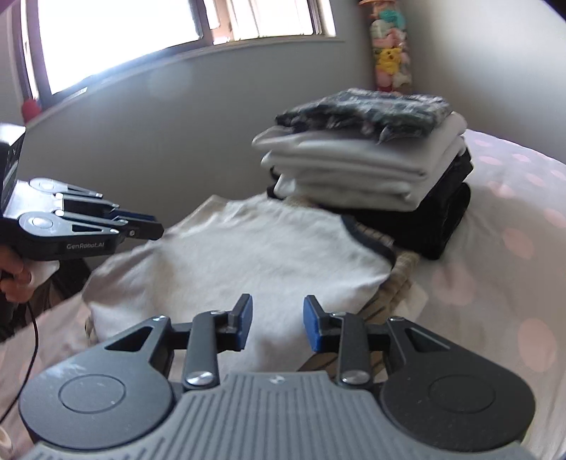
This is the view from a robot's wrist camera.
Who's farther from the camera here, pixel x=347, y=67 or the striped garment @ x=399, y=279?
Of pixel x=347, y=67 and the striped garment @ x=399, y=279, the more distant from the viewpoint is pixel x=347, y=67.
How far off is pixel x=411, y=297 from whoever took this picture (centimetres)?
The camera is separated from pixel x=411, y=297 by 26.6 centimetres.
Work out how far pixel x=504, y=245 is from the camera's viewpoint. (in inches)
Along the camera's viewing axis, pixel x=504, y=245 is 12.5 inches out.
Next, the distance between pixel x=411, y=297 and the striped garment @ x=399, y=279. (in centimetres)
Measured point to point, pixel x=411, y=297 and the striped garment @ x=399, y=279 are 5.1 centimetres apart.
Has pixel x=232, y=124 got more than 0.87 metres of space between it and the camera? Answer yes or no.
yes
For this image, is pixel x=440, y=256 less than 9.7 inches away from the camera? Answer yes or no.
no
